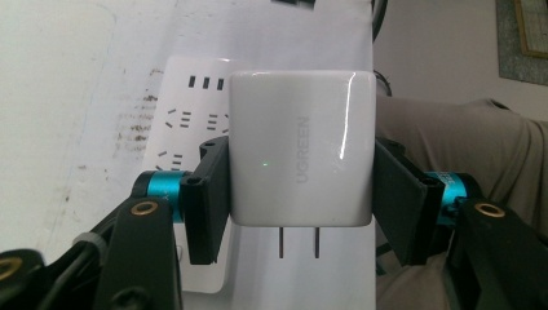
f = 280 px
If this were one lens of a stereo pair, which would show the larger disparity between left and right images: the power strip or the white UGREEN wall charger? the white UGREEN wall charger
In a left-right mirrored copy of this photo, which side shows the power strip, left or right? right
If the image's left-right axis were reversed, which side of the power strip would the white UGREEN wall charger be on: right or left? left
